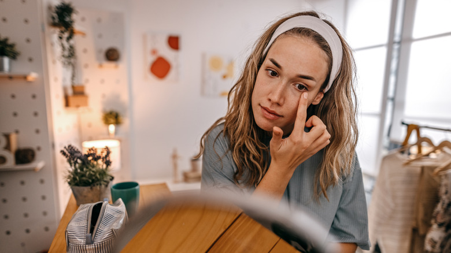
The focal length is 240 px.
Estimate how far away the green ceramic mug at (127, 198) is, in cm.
73.6
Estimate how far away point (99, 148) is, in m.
1.614
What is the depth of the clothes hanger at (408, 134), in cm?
130.6
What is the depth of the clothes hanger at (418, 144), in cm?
125.8
